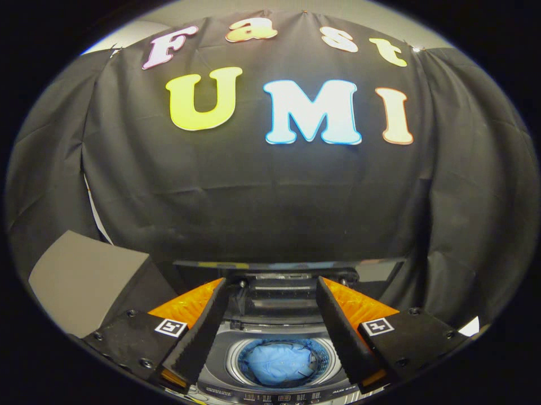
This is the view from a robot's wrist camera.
Order the point at (416, 239) and the washing machine lid near (288, 267) by distance to the camera: which is closest?
the washing machine lid near (288, 267)

closer one? the point at (249, 280) / the point at (352, 313)
the point at (352, 313)

depth of the point at (287, 158)
68.3 cm

What depth does the camera see the point at (429, 224) at?
61.6 cm

Depth reading at the point at (229, 156)?
69.6 cm

Range to the point at (394, 212)?
74.6 cm

I'm wondering how far the washing machine lid near (288, 267) is from the point at (229, 156).
58.9 cm

